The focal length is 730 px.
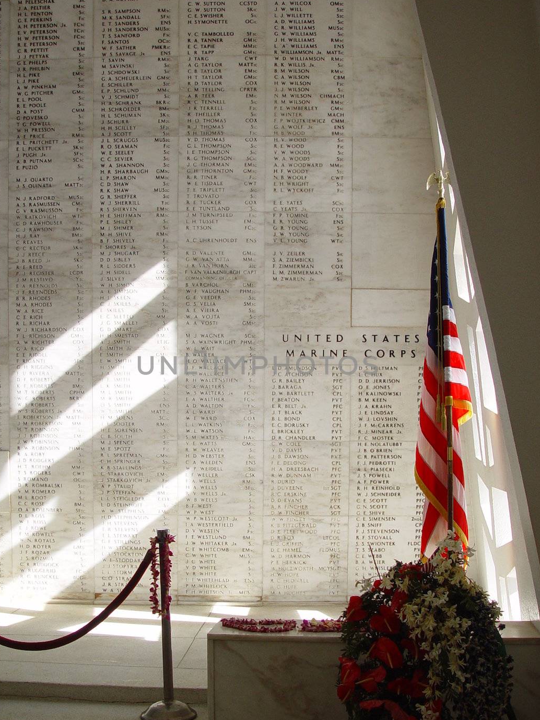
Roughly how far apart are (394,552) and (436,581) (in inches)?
98.4

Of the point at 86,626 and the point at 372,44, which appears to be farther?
the point at 372,44

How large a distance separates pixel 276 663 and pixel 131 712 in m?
0.97

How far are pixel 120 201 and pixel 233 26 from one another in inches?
65.6

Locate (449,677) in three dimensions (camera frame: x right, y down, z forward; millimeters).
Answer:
(769, 1357, 3136)

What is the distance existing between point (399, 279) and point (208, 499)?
2.34 meters

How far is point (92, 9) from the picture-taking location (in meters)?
5.94

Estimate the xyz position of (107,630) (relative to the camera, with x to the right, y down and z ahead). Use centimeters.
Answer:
(-118, 197, 528)

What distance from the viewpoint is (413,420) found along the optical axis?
19.2 ft

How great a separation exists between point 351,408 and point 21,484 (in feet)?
9.07

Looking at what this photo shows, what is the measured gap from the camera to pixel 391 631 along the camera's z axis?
328 centimetres

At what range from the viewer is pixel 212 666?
3915mm

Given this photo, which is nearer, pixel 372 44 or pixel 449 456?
pixel 449 456

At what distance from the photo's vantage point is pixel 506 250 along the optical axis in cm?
334

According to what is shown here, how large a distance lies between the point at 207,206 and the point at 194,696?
3616mm

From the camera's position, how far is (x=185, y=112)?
593 centimetres

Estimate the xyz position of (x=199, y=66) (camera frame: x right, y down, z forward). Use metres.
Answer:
(-0.57, -2.37, 5.92)

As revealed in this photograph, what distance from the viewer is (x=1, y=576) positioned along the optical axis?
596 centimetres

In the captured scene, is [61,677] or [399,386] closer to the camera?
[61,677]

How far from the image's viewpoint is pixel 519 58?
3.34 m

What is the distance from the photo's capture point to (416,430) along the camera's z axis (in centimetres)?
585
